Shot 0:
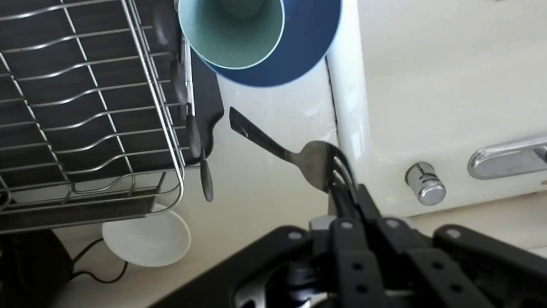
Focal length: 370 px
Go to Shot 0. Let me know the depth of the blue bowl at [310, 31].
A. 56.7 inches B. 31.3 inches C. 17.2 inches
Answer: C
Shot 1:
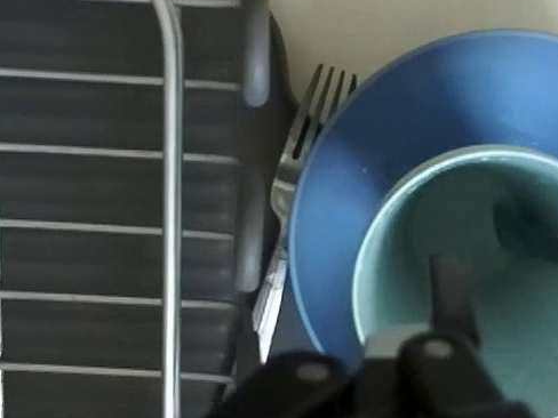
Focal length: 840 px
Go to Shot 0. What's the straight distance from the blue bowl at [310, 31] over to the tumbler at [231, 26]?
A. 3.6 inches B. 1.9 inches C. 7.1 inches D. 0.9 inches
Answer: A
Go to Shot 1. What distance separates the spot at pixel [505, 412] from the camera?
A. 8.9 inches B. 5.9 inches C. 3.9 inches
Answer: C
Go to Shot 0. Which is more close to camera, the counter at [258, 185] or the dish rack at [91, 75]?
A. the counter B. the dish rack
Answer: B
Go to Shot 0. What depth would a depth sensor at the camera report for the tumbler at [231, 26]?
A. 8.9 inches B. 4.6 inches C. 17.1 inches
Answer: C
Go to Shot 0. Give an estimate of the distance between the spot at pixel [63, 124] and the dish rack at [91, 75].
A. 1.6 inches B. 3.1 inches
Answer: B
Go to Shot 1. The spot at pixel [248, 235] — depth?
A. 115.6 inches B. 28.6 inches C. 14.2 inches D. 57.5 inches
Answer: C
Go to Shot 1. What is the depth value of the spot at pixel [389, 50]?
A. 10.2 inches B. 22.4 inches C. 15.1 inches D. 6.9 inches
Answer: C
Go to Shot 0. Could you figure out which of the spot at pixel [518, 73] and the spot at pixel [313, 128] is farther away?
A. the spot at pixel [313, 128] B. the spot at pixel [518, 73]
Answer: B
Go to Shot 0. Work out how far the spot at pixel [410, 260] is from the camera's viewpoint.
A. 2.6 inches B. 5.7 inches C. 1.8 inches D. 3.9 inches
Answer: D
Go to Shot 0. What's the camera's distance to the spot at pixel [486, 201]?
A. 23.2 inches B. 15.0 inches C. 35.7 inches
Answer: A
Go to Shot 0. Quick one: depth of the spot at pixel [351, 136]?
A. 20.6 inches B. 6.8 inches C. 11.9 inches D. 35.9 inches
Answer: A
